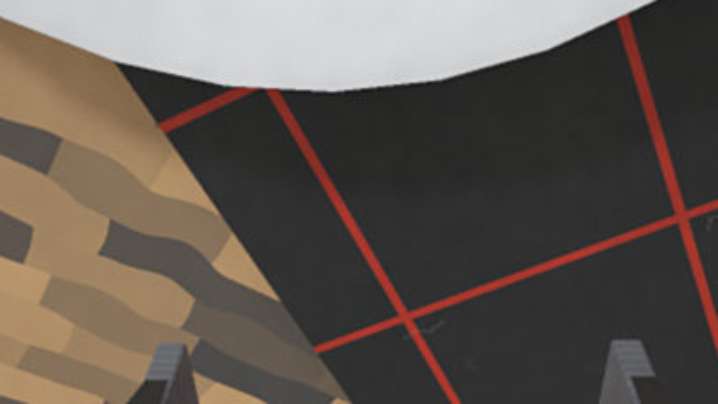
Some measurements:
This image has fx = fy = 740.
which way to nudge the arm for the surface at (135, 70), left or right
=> left
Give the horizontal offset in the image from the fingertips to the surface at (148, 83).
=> 44 millimetres to the left
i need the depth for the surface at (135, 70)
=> about 126 millimetres
